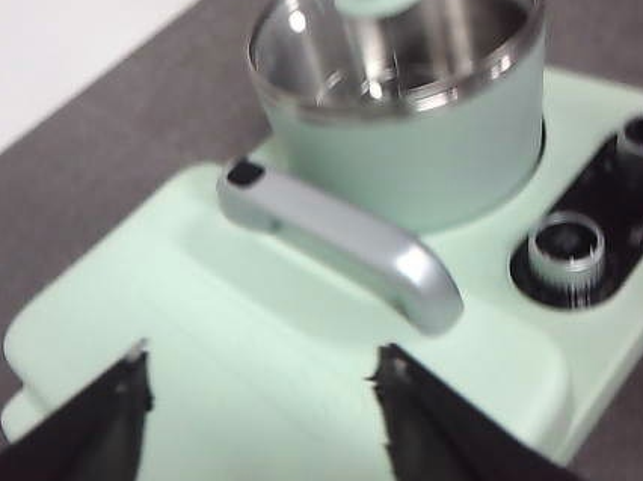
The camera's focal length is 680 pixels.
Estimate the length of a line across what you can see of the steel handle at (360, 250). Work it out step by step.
True size ≈ 13.8 cm
Opposite edges: (223, 169), (462, 311)
Size in pixels = √((462 − 223)² + (311 − 169)²) = 278 px
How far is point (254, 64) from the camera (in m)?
0.381
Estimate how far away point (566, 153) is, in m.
0.384
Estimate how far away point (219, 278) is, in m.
0.355
